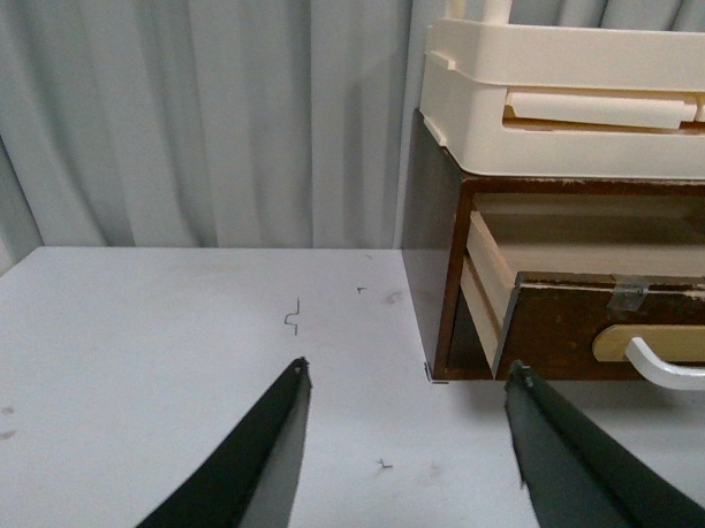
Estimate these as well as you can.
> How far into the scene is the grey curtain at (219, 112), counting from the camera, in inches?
roughly 23.0 inches
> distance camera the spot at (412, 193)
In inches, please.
roughly 22.9 inches
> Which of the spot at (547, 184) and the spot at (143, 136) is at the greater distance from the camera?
the spot at (143, 136)
